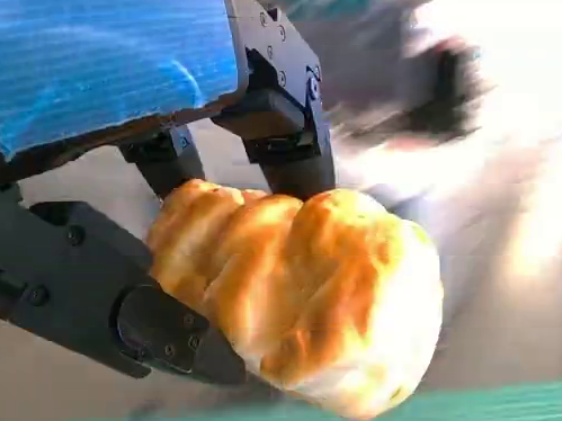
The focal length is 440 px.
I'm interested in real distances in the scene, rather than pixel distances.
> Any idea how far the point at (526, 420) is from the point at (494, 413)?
2.7 centimeters
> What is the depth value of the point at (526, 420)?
42.9 centimeters
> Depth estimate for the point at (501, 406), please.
44.5 centimeters
